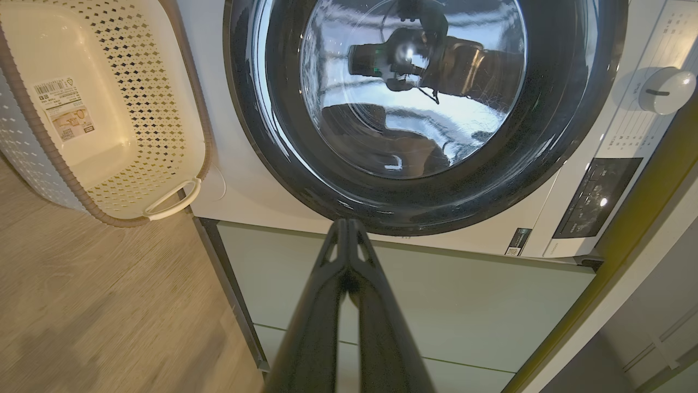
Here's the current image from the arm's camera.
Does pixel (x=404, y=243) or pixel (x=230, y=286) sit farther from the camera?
Pixel (x=230, y=286).
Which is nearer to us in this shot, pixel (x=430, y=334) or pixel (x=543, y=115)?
Pixel (x=543, y=115).
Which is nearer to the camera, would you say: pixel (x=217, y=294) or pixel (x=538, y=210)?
Pixel (x=538, y=210).
